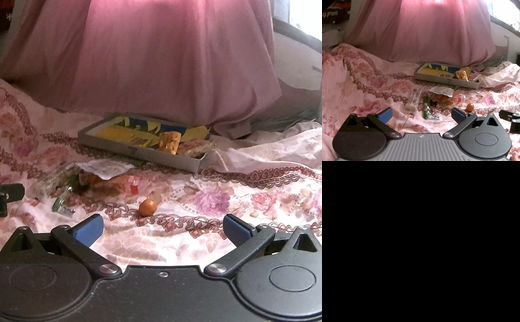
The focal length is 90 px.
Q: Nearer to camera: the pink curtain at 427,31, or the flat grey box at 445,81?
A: the flat grey box
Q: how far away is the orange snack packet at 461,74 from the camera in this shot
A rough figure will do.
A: approx. 480 mm
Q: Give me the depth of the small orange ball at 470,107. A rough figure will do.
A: approx. 312 mm
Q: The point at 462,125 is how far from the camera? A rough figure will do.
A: approx. 70 mm
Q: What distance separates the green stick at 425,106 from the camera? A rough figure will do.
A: approx. 327 mm
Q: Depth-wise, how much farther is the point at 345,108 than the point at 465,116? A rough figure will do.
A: approx. 192 mm
